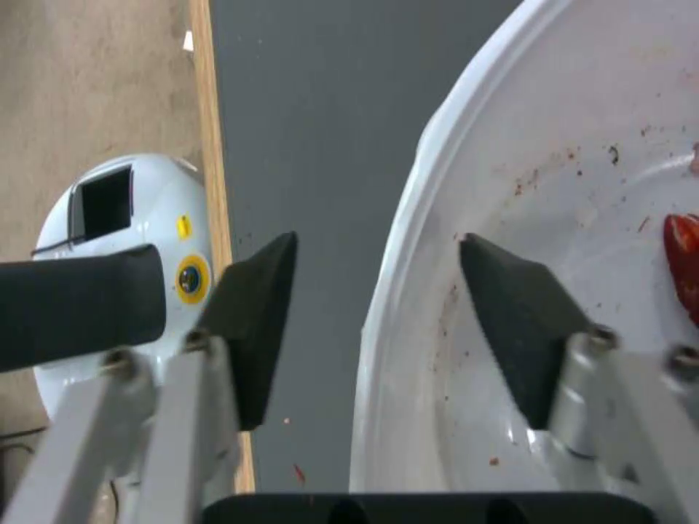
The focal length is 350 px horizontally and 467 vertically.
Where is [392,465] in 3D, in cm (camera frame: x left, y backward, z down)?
(-2.2, -17.9, 7.8)

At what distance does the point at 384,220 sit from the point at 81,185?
3.320 feet

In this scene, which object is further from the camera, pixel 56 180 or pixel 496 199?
pixel 56 180

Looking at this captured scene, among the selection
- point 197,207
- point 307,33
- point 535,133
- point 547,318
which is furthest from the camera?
point 197,207

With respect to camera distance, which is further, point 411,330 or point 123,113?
point 123,113

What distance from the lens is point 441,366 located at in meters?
0.18

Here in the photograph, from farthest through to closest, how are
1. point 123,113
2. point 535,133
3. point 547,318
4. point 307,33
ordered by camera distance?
point 123,113 → point 307,33 → point 535,133 → point 547,318

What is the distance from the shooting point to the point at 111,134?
1156 millimetres

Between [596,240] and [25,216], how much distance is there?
5.454 feet

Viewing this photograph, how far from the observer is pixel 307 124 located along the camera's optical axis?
0.656 ft

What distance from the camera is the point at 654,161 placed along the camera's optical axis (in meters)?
0.16

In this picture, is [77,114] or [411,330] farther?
[77,114]

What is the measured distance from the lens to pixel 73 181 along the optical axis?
1.19 meters

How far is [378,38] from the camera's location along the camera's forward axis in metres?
0.19

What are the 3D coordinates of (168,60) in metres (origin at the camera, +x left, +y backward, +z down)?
(0.577, -1.115, -0.481)

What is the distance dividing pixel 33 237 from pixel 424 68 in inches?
61.01

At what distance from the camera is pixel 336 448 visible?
0.19 metres

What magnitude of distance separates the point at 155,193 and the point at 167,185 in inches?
1.22

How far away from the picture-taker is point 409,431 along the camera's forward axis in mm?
180

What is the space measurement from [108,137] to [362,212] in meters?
1.29

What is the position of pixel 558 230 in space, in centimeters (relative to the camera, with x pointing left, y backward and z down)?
(-10.0, -16.8, -1.1)

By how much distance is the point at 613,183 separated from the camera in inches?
6.43

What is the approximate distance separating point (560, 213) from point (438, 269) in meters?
0.06
